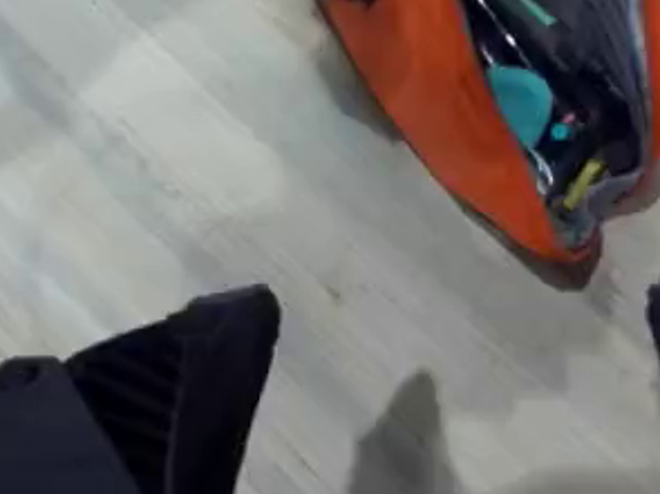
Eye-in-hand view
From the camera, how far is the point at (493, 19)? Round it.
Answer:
Approximately 14 inches.
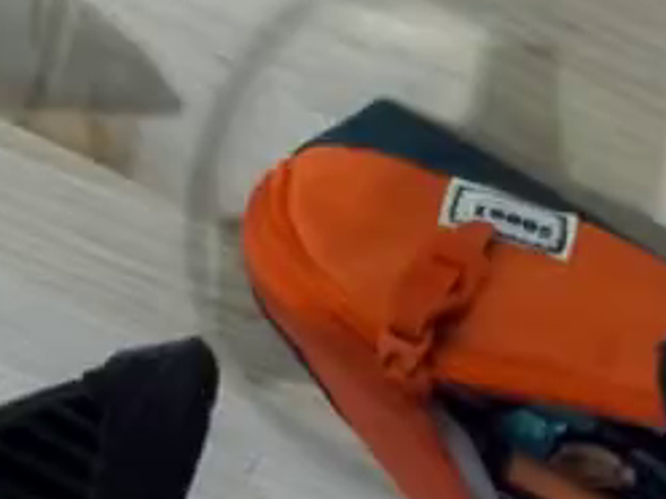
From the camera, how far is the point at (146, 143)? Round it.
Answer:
Approximately 13 inches.
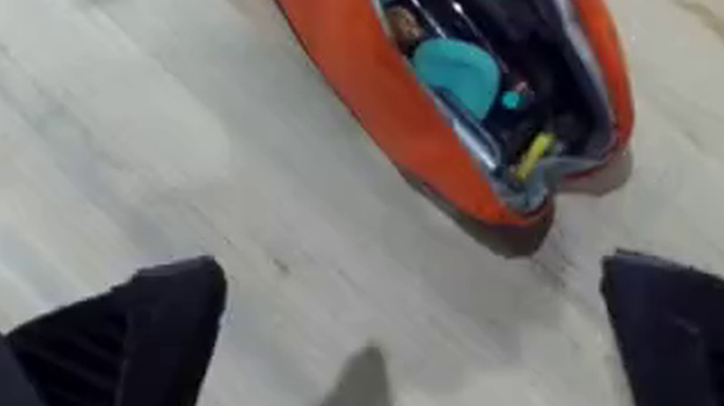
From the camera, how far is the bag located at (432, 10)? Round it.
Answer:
Approximately 14 inches.
